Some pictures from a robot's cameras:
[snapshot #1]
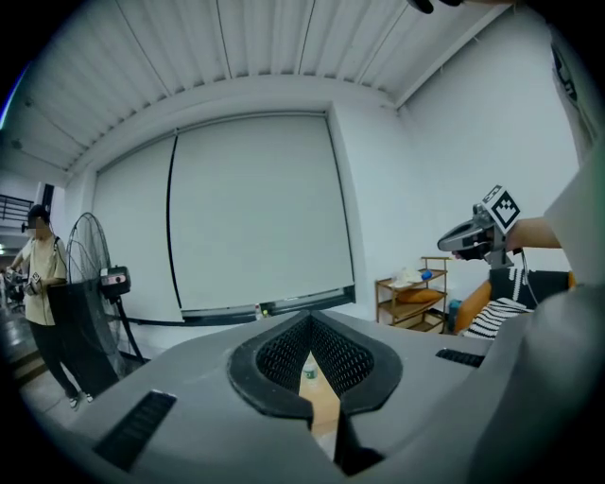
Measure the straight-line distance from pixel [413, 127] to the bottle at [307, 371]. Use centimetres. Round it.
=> Roughly 253 centimeters in a straight line.
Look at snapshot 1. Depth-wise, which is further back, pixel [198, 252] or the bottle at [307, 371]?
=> It would be pixel [198, 252].
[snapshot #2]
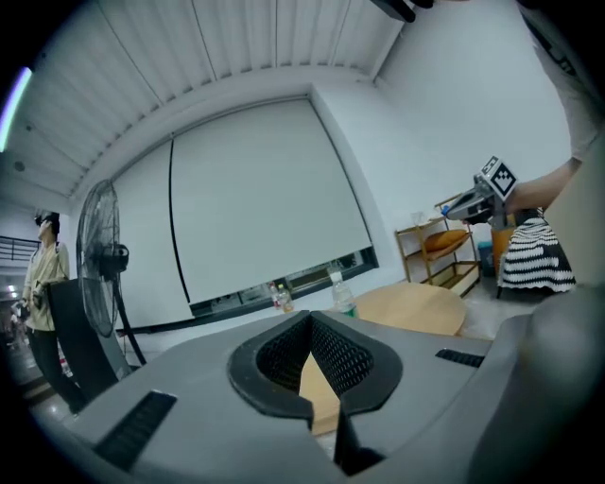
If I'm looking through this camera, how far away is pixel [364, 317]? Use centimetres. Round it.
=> 51 centimeters from the camera.
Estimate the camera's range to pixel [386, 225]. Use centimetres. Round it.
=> 105 centimeters from the camera.
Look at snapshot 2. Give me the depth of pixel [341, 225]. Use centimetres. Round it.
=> It's about 122 centimeters away.
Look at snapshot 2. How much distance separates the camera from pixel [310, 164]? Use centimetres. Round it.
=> 125 centimeters or so.
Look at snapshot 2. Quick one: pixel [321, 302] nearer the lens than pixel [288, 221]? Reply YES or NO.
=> YES
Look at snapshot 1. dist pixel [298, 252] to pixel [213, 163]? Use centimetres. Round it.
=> roughly 119 centimeters
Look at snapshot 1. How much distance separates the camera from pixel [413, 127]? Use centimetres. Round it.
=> Somewhere near 126 centimeters.
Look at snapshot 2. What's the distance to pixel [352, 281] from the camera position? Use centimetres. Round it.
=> Approximately 120 centimeters.
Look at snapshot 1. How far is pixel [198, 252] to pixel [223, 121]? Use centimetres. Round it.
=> It's about 140 centimeters.
